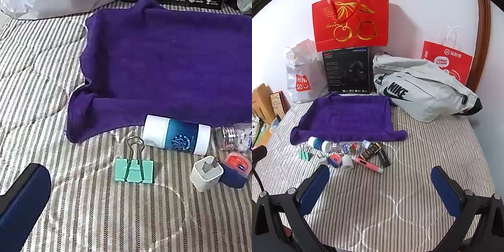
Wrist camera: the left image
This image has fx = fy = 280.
Hey, how wide's the white charger plug @ x=205, y=172 in m? Answer in JSON.
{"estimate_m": 0.037}
What's the z-distance of the green binder clip @ x=134, y=166 from the camera in m? Answer in JSON.
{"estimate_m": 0.305}
Pick the nearer of the purple towel @ x=194, y=66 and the white charger plug @ x=205, y=172. Answer in JSON.
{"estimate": "white charger plug"}
